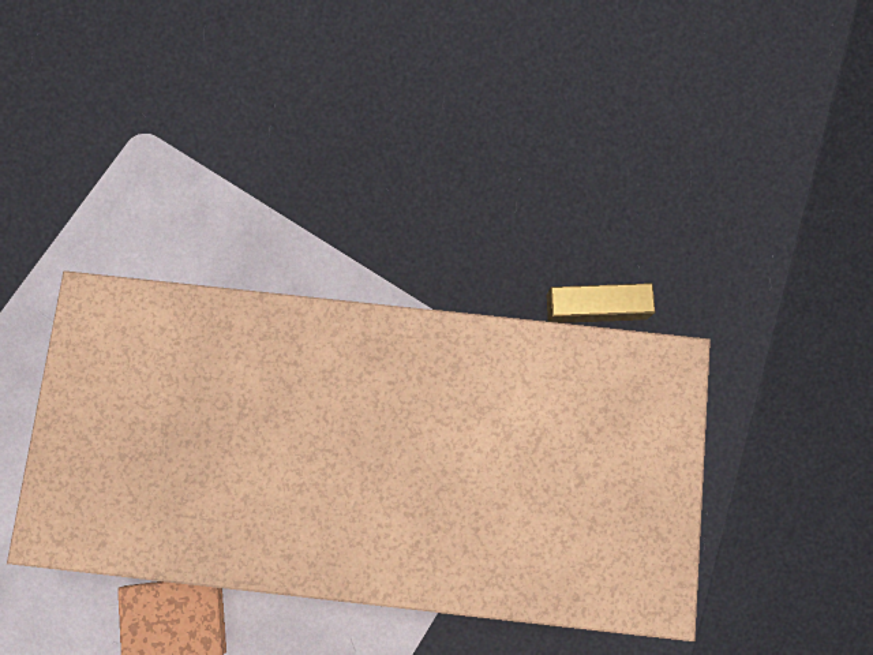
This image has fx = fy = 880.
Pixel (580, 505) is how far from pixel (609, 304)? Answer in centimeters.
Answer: 19.5 cm
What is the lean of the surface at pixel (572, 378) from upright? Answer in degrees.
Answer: 90°
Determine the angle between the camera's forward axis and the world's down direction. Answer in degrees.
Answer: 11°
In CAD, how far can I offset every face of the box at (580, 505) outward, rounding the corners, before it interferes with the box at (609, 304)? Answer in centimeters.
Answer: 3.6 cm
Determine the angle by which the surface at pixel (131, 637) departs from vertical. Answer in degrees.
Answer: 90°
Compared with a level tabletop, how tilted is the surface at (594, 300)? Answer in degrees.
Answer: 0°
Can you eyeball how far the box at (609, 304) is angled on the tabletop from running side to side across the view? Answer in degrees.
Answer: 2°
